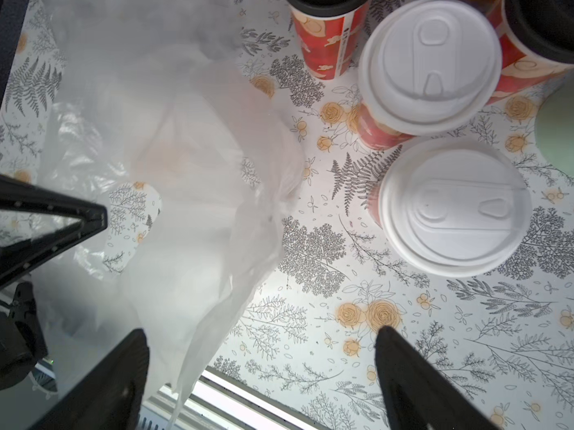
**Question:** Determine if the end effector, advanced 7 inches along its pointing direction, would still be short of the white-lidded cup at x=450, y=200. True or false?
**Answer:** false

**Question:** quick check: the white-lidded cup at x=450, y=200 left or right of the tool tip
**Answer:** right

